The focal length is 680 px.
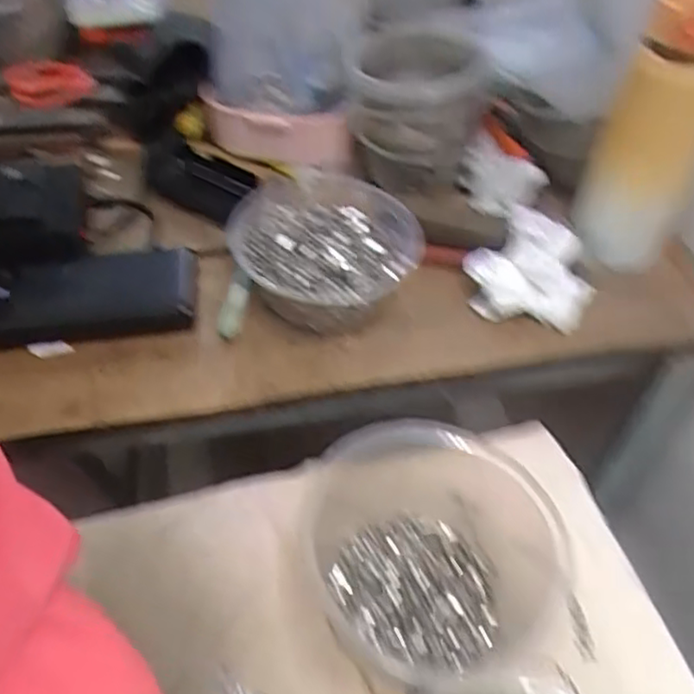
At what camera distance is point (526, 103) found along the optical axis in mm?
597

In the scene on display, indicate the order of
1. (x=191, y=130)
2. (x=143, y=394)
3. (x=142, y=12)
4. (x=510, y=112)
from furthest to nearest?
(x=142, y=12)
(x=191, y=130)
(x=510, y=112)
(x=143, y=394)

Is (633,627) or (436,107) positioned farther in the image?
(436,107)

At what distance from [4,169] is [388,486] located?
40.6 centimetres

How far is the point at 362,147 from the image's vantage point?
63.5 centimetres

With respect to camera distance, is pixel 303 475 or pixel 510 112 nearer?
pixel 303 475

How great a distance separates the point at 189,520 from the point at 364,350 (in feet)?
0.568

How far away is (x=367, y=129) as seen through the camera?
612 mm

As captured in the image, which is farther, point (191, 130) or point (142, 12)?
point (142, 12)

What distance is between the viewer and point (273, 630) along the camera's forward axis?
39.2 cm

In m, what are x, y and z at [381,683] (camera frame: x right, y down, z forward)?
(0.019, 0.184, 0.371)

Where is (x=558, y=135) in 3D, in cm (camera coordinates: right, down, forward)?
(18.7, -18.7, 59.9)

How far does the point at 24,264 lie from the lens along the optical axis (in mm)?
517

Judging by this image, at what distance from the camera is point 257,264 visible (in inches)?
19.74

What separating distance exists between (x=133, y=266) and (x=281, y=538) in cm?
24.2

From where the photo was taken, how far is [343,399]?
49.9 centimetres

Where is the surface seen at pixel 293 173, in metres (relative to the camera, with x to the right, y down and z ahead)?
(-0.053, -0.173, 0.678)

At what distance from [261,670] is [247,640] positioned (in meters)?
0.019

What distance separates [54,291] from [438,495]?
1.067ft

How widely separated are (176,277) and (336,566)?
0.259 metres

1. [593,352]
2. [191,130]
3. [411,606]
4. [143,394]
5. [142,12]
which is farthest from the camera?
[142,12]

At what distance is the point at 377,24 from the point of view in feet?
2.362

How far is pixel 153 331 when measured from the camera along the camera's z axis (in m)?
0.520
